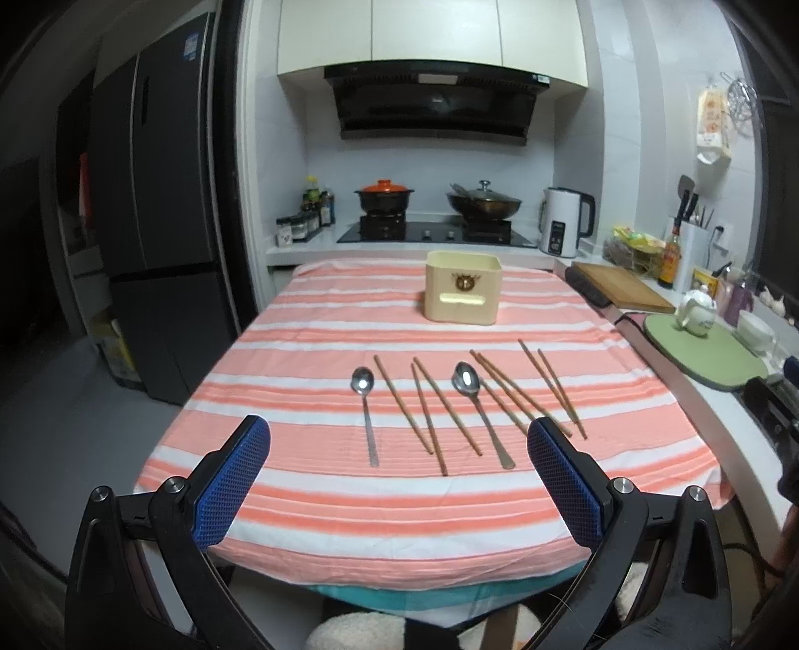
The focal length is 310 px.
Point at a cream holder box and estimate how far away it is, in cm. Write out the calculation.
Location: (462, 293)
Opposite edges: (425, 285), (501, 290)
Apparent size = sqrt((501 - 425)**2 + (290 - 285)**2) = 76 px
Actual size ~ 16.0 cm
Distance from the camera = focal length * actual size / apparent size = 310 * 16.0 / 76 = 65.3 cm
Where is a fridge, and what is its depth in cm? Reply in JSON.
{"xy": [150, 250], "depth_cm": 96.4}
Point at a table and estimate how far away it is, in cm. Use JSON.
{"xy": [309, 320], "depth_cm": 67.0}
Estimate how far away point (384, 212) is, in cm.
118.5
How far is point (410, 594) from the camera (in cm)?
22.3
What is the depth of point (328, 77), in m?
0.864
